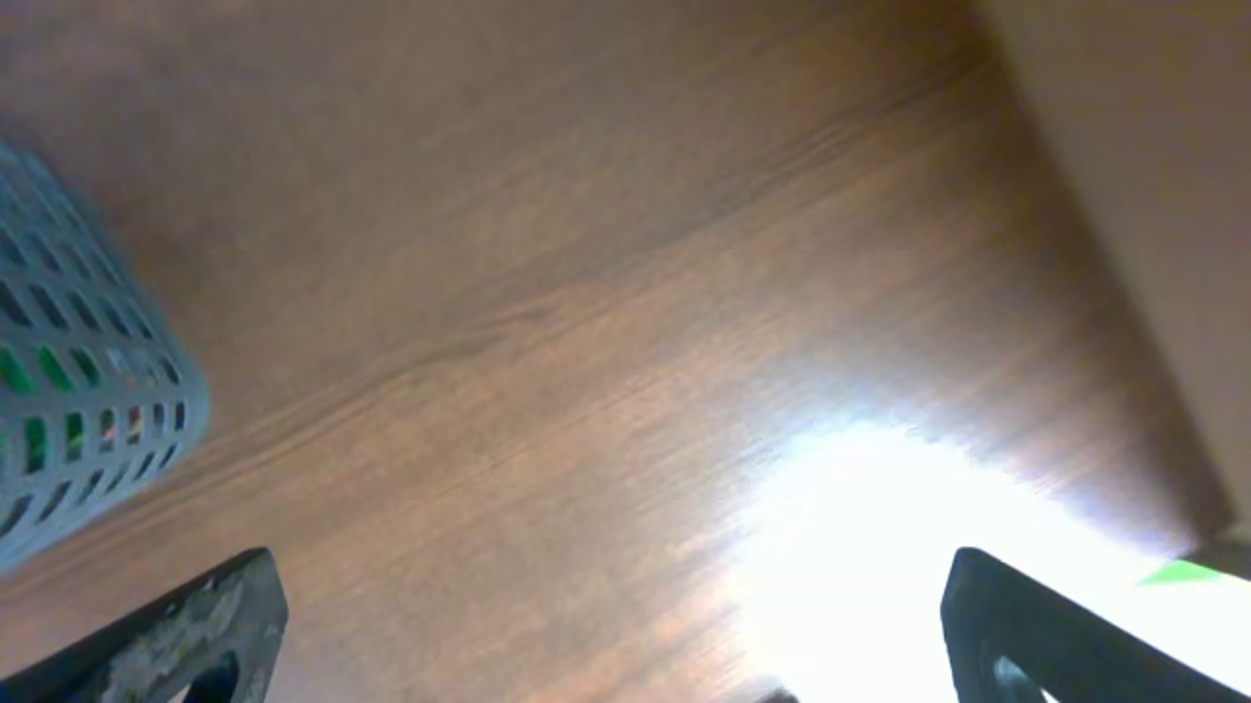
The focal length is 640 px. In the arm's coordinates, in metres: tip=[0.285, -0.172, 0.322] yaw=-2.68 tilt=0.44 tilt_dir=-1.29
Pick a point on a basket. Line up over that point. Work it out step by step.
Basket: at (102, 381)
Where the gripper would land: (581, 404)
Error right in the image ≈ -0.228 m
Error up in the image ≈ 0.021 m
Image right, in the arm's axes = (cos(yaw), sin(yaw)) = (cos(-2.68), sin(-2.68)) = (-0.895, -0.445)
Image up, in the arm's axes = (-sin(yaw), cos(yaw)) = (0.445, -0.895)
Move = error right * image right + error up * image up = -0.228 * (-0.895, -0.445) + 0.021 * (0.445, -0.895) = (0.213, 0.083) m
New position = tip + move = (0.285, -0.172) + (0.213, 0.083) = (0.498, -0.089) m
Distance to move = sqrt(0.213^2 + 0.083^2) = 0.229 m
Lined up before the move (within 0.02 m)? 0.229 >= 0.02, so no
